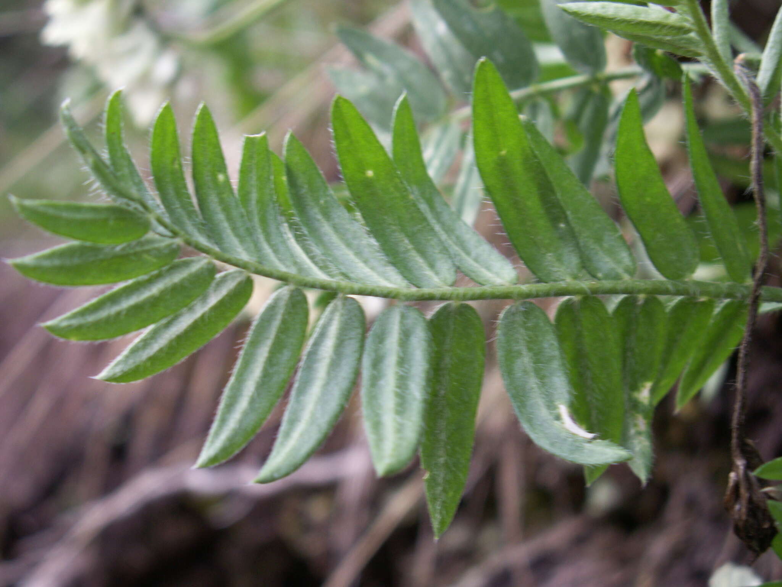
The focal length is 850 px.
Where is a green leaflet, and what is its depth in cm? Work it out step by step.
Location: (452, 408)
Edge pixels: (438, 536), (461, 304)
Span in the image = √((461 - 438)² + (536 - 304)²) = 233 px
Physical span ≈ 1.9 cm
Distance = focal length × physical span / span in the image = 850 × 1.9 / 233 = 6.9 cm
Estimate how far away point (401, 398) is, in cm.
6.3
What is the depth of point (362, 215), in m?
0.072
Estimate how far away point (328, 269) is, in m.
0.072
